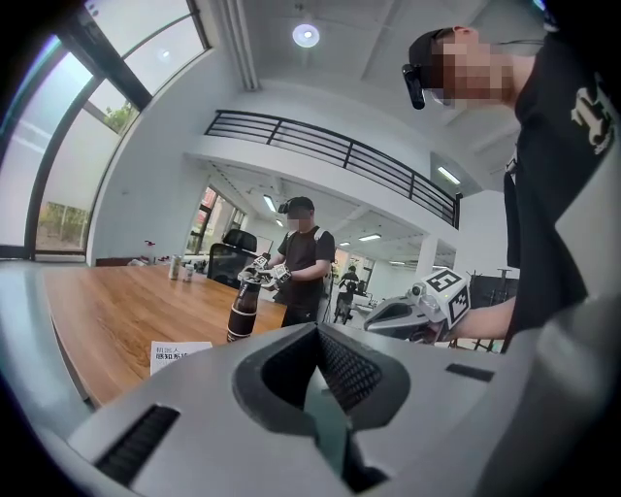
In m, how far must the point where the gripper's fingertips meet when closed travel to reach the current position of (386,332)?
0.164

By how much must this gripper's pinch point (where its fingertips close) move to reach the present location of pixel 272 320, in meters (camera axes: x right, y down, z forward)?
(-0.239, 0.333, 0.622)

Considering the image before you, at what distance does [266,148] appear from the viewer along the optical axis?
2.175 m

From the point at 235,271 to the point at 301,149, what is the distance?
2.427m

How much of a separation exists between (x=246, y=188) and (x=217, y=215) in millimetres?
1455

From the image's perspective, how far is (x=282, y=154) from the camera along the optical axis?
7.202ft

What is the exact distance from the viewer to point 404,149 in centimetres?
263.9

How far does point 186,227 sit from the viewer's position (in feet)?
9.527

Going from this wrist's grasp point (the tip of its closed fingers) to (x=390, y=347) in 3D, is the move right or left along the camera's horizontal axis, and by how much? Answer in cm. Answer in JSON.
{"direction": "right", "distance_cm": 3.0}

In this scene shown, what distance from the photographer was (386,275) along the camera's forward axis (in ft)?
16.732

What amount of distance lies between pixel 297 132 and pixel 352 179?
4.923 feet

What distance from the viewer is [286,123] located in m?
2.406

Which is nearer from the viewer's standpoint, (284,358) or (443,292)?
(284,358)

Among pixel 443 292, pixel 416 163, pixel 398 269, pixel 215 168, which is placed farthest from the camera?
pixel 398 269

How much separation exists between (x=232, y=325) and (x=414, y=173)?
378.6 cm

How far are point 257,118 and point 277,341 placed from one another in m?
3.805

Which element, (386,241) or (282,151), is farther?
(386,241)

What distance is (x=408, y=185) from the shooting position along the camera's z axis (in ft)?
8.557

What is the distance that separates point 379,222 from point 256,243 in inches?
122.61

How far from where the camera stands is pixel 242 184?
150.69 inches

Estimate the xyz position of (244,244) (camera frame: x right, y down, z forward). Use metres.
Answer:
(-0.734, -0.057, 1.433)

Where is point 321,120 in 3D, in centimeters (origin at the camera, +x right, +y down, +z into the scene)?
(14.4, -270.7, 248.7)

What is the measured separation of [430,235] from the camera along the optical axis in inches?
96.91

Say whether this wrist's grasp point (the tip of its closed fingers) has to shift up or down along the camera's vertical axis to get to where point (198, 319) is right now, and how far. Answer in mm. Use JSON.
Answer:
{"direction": "down", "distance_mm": 236}

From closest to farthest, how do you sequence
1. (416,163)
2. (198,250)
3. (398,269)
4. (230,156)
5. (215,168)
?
(230,156) → (416,163) → (215,168) → (198,250) → (398,269)

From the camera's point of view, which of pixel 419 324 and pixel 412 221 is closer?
pixel 419 324

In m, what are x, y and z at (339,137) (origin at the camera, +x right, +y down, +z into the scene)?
(0.481, -2.226, 2.464)
